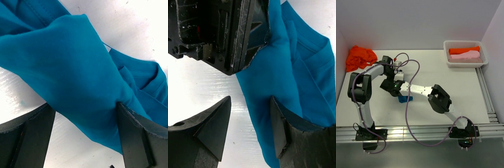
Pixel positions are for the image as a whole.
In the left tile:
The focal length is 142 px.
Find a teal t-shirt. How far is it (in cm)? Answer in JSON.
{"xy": [69, 72], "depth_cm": 11.4}
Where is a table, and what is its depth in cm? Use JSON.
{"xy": [163, 32], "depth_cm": 16.3}
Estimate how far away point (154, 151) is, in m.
0.059
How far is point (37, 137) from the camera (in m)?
0.101
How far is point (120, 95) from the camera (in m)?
0.143
